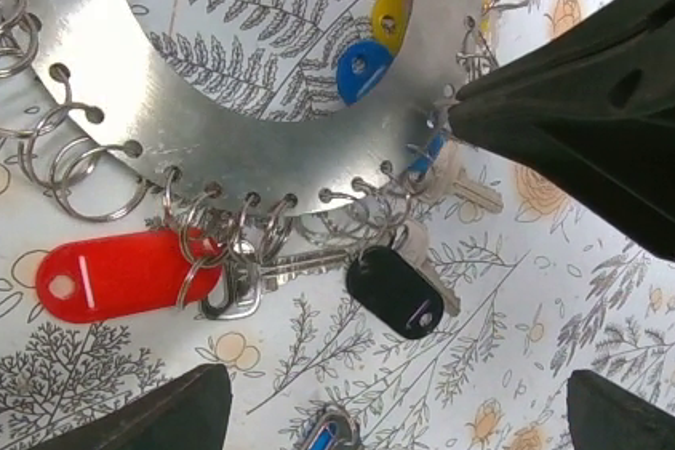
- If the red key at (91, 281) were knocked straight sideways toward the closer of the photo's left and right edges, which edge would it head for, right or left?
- left
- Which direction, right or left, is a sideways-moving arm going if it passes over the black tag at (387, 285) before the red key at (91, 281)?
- left
